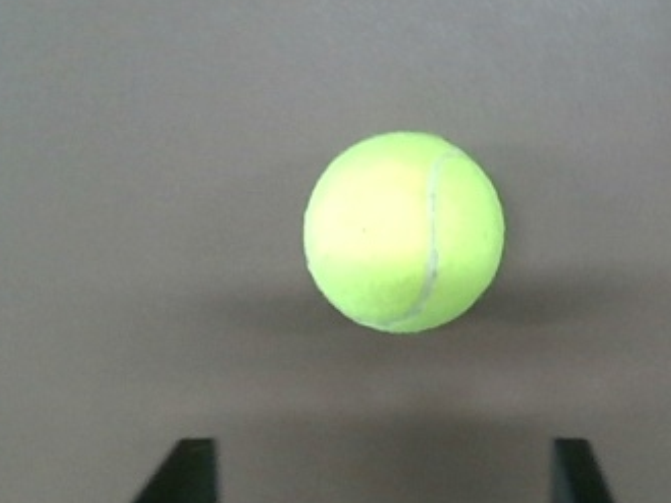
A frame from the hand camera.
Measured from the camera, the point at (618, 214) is 28 cm away.
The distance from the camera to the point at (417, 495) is 31 cm.
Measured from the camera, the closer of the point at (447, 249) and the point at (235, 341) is the point at (447, 249).
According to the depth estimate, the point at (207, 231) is 31 cm from the camera.
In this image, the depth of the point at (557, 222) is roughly 28 cm.
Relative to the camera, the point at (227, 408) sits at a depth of 32 cm.
